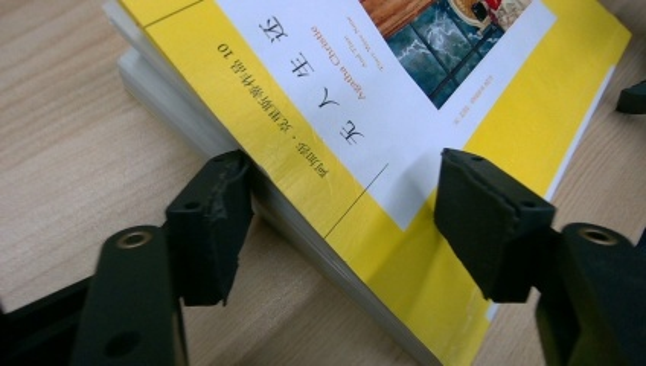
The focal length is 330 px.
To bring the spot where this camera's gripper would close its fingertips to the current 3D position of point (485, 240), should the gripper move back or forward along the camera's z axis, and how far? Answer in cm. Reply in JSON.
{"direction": "back", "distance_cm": 3.0}

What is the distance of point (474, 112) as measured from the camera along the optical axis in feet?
0.44

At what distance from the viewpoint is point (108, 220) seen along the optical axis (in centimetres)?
10.5

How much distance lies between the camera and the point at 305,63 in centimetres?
10.7

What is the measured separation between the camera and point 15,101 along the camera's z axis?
0.11m

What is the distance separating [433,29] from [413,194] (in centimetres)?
7.7

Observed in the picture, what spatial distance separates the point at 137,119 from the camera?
120mm

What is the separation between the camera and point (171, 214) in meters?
0.07

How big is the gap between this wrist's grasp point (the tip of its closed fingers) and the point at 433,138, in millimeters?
36

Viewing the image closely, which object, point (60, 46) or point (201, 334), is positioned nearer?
point (201, 334)

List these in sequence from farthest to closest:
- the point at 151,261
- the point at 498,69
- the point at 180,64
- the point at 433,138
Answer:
the point at 498,69, the point at 433,138, the point at 180,64, the point at 151,261

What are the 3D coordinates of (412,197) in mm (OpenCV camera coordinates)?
(28, 4, 104)

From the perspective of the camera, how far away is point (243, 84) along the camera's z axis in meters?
0.10

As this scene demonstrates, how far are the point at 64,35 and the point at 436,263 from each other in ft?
0.52

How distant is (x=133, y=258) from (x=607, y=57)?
23.3cm

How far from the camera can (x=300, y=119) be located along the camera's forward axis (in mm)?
102

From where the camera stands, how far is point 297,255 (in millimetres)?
115

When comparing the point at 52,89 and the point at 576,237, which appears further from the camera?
the point at 52,89

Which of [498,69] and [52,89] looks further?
[498,69]

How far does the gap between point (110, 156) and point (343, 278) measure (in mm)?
89

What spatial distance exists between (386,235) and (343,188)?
0.067ft

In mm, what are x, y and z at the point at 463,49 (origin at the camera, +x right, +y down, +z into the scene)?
(60, -57, 141)

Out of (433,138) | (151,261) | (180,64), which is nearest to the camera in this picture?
(151,261)

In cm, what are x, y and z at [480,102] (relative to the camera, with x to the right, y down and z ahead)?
(6.5, -3.3, 13.7)

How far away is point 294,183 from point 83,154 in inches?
2.96

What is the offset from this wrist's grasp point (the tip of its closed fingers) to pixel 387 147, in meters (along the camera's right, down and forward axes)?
(0.017, -0.008, 0.006)

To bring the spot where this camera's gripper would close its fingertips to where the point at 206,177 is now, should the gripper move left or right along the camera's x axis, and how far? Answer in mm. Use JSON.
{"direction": "left", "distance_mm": 33}
